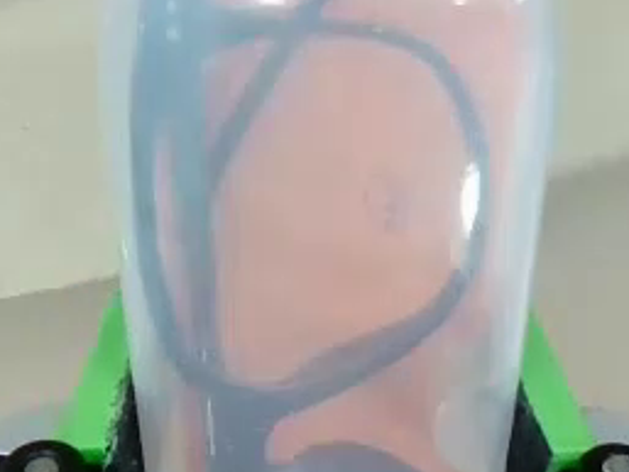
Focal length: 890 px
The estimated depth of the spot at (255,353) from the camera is 12.2 cm.
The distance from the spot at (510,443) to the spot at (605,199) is 30.9 cm.
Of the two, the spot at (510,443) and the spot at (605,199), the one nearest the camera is the spot at (510,443).
